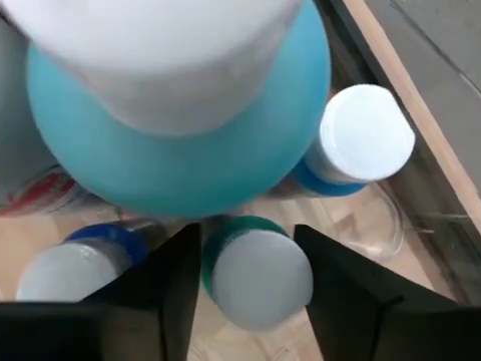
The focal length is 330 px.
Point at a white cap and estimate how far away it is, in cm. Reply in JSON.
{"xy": [263, 275], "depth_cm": 8.0}
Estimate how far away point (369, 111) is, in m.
0.084
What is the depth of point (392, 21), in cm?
19.3
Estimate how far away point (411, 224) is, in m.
0.185
